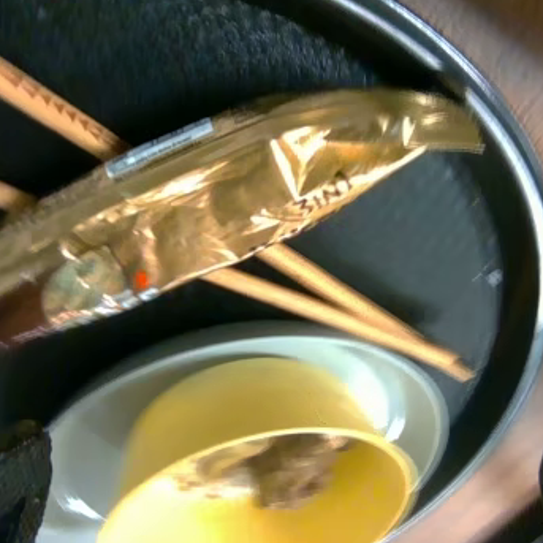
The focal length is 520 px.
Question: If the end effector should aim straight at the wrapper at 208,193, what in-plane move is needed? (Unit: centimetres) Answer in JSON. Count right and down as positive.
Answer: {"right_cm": -2.2, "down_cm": -3.2}

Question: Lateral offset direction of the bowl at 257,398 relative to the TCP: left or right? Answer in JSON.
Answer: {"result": "left"}

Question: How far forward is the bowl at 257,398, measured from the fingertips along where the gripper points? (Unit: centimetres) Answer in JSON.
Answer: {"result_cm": 6.7}

